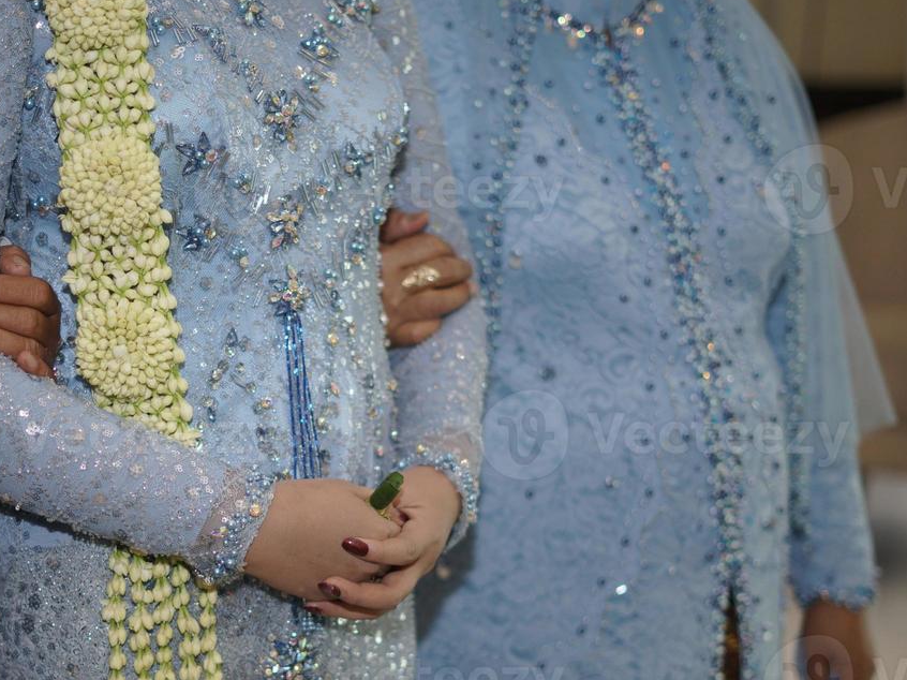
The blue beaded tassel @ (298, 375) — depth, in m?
Roughly 1.483 m from the viewpoint.
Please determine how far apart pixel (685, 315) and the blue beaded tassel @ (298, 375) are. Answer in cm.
~45.6 cm
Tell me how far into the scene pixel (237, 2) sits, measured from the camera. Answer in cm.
I'd say 146.6 cm.
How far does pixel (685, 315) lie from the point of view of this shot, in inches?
70.8 in, roughly.
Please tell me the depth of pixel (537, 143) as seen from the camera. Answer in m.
The camera is 1.799 m from pixel (537, 143).
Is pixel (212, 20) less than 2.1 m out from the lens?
Yes
